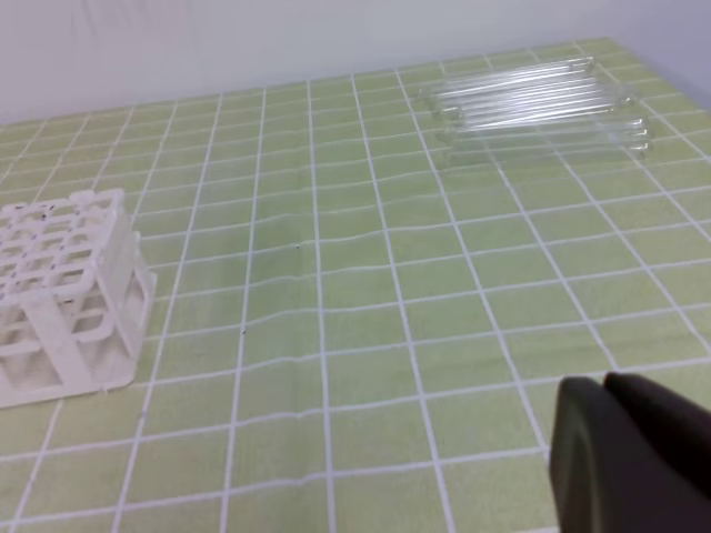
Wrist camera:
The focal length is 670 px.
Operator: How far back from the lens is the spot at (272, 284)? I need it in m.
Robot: ~0.420 metres
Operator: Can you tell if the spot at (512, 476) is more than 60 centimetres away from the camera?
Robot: no
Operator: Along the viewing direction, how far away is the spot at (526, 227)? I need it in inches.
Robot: ~17.3 inches
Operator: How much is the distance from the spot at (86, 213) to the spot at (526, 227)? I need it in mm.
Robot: ~269 millimetres
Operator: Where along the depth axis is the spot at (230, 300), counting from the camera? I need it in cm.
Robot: ~41.2 centimetres
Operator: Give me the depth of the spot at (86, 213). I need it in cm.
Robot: ~38.4 centimetres
